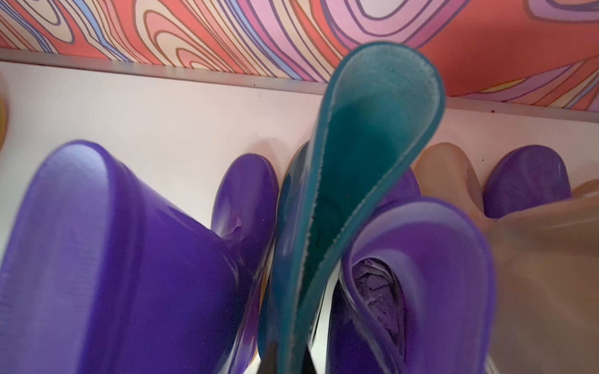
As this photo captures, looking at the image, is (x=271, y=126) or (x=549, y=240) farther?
(x=271, y=126)

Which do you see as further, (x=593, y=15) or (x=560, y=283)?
(x=593, y=15)

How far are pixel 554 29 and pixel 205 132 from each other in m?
0.45

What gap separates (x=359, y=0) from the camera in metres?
0.34

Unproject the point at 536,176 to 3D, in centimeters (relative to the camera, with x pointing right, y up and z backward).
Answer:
(27.5, 1.1, -33.9)

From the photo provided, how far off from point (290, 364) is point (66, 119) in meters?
0.52

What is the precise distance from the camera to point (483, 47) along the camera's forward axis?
1.227 feet

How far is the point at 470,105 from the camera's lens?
427mm

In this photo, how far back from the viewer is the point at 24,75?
450mm

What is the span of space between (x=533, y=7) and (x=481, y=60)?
73 millimetres

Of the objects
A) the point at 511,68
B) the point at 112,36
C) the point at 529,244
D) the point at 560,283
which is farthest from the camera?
the point at 112,36

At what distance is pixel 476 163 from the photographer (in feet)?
1.30

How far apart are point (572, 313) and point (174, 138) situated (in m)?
0.44

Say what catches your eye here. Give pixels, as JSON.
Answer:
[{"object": "dark teal boot", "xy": [375, 118]}]

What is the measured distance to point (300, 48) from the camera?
1.357 feet

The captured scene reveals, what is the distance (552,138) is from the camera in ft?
1.33

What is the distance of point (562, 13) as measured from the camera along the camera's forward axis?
1.063 feet

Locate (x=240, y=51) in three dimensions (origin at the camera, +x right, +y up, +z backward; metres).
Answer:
(-0.091, 0.192, -0.431)
